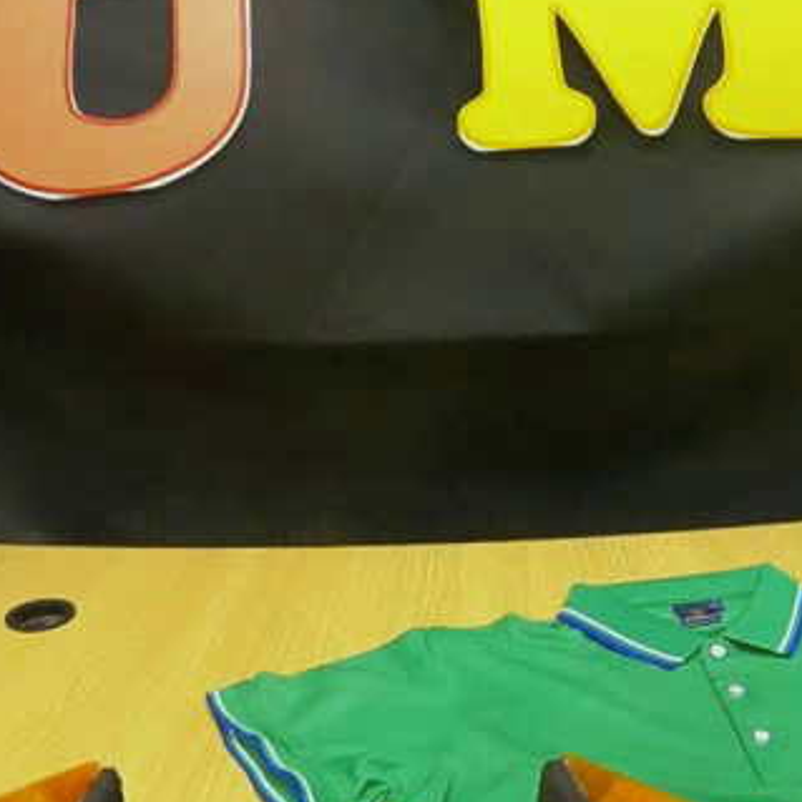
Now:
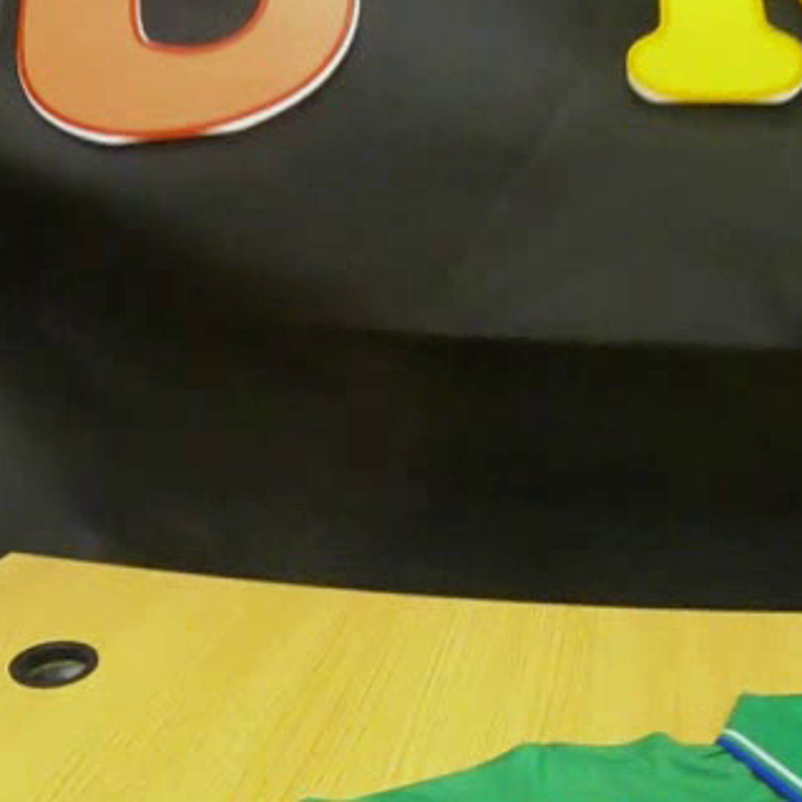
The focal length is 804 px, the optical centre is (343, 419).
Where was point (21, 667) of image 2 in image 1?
[12, 619]
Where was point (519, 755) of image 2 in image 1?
[410, 636]
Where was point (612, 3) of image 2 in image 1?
[447, 74]
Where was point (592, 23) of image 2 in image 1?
[433, 87]
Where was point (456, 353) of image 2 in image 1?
[333, 352]
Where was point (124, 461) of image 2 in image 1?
[66, 459]
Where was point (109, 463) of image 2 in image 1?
[53, 462]
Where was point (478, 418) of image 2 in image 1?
[353, 402]
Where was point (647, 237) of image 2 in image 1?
[473, 256]
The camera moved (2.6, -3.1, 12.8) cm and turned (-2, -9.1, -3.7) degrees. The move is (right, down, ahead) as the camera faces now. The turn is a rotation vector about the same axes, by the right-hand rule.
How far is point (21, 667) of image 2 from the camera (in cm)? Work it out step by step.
In image 1: (12, 619)
Lens distortion: too large to triangulate
Estimated depth: about 38.2 cm
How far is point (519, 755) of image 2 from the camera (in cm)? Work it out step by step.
In image 1: (410, 636)
Lens distortion: too large to triangulate
Estimated depth: about 29.9 cm
